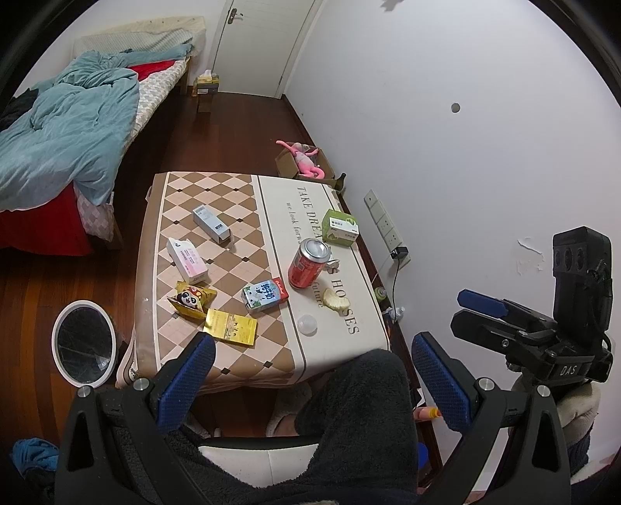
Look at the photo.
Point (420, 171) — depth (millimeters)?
941 mm
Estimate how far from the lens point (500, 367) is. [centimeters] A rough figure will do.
63 cm
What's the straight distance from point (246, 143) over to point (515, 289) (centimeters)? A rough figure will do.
188 cm
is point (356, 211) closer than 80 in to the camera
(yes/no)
yes
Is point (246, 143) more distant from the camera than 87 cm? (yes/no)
yes
